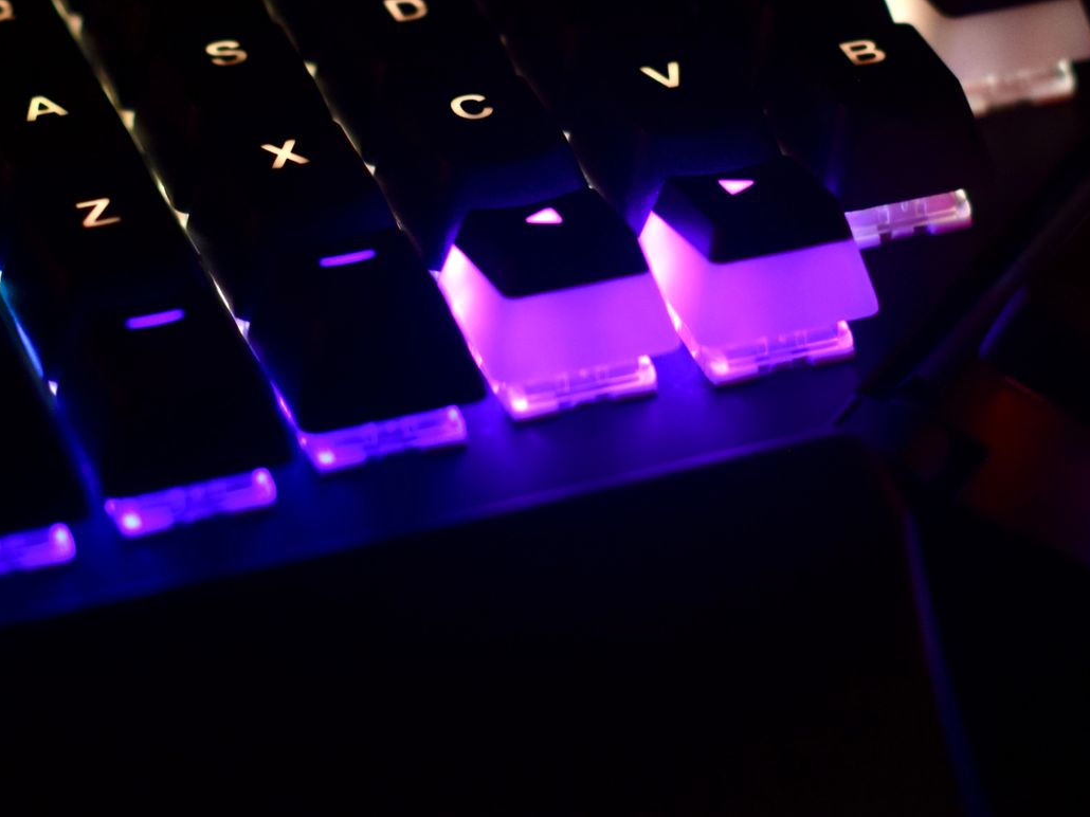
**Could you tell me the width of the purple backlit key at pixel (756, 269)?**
Around 1.7 centimeters.

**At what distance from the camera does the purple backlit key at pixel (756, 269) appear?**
Around 22.6 centimeters.

